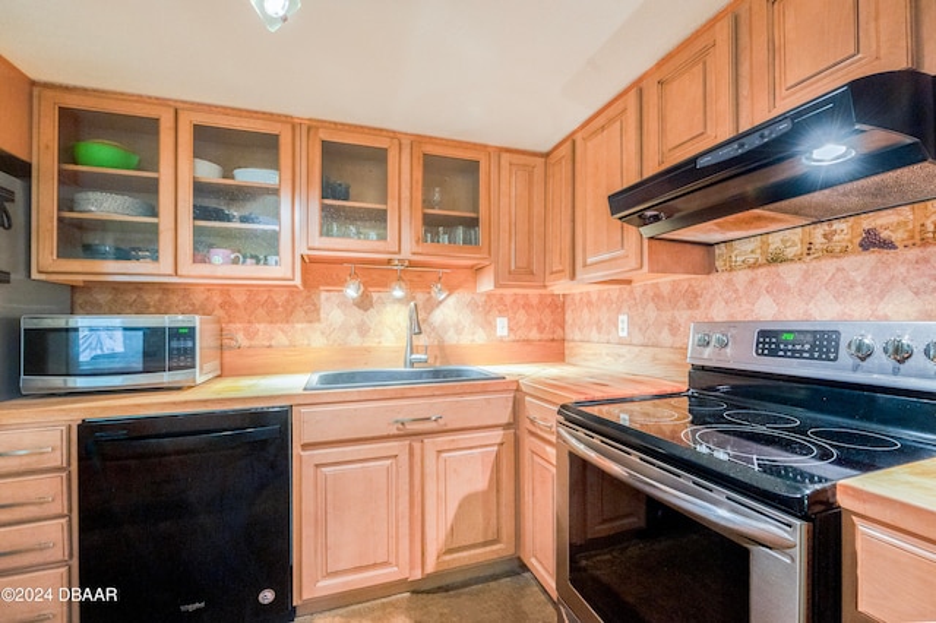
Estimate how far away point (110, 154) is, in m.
1.563
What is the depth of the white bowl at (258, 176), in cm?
172.1
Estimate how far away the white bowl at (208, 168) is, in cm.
167.7
